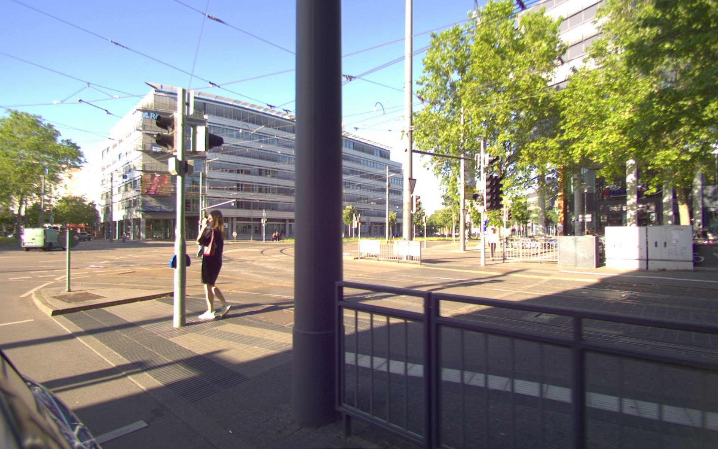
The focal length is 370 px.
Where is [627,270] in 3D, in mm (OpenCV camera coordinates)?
(9142, 1529, 12434)

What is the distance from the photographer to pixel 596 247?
12965 millimetres

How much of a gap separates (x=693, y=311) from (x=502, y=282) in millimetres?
4403

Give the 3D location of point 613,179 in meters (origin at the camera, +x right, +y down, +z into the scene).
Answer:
(20.37, -3.30, 29.24)

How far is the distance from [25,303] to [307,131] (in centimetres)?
842

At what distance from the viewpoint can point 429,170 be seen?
39329 mm

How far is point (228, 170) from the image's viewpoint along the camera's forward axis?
6912 cm

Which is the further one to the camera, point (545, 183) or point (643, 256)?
point (545, 183)

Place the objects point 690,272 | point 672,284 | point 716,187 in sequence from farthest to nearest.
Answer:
point 716,187, point 690,272, point 672,284

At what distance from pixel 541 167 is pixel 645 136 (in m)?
17.6

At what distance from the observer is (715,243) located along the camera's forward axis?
11.7 m

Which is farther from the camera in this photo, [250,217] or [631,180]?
[250,217]

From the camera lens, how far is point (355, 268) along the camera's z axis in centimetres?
1516

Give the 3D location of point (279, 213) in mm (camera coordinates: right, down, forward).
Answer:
(-15203, -2020, 76815)

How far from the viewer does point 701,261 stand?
11.9m

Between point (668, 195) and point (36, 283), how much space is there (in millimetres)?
51944

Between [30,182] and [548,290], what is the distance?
7658 cm

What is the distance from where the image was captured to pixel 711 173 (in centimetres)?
2691

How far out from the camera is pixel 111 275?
497 inches

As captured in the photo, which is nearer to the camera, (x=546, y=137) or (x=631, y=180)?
(x=546, y=137)

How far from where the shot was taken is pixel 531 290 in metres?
9.24

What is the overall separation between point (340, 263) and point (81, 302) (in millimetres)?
11853

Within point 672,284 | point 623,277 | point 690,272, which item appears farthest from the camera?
point 690,272
